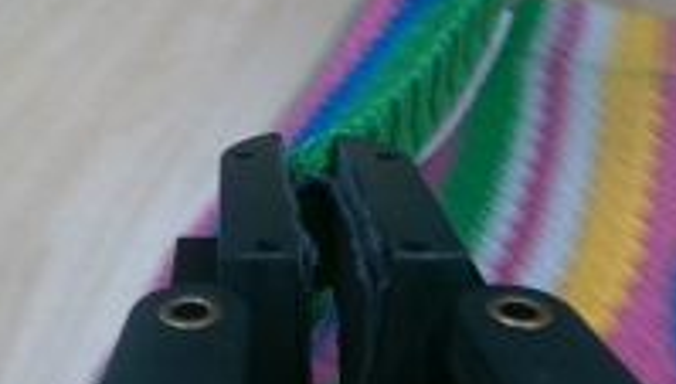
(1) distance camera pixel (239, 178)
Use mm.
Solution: It's roughly 99 millimetres from the lens.
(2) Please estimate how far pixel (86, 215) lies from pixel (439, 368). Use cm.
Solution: My estimate is 15.0 centimetres.
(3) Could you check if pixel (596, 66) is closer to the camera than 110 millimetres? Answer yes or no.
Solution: No.
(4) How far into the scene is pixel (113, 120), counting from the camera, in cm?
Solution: About 22.7 centimetres.
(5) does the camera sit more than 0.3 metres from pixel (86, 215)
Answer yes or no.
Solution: No.
